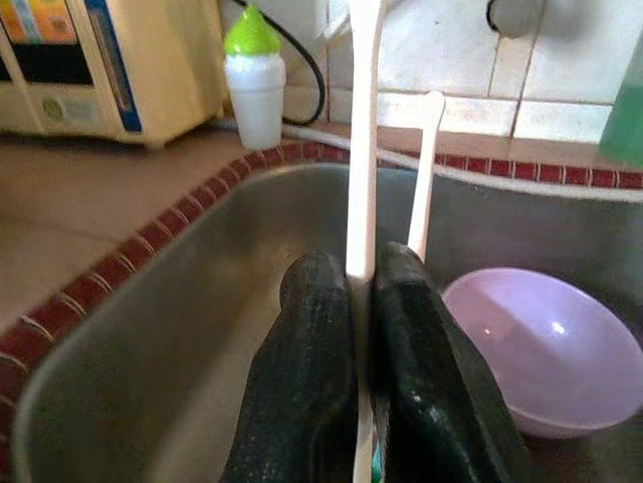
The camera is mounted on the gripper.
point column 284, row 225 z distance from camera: 15.7in.
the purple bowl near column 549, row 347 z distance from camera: 12.8in.
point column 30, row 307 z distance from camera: 8.1in.
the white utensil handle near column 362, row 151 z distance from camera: 3.5in.
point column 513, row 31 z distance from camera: 12.1in.
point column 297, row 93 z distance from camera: 17.3in.
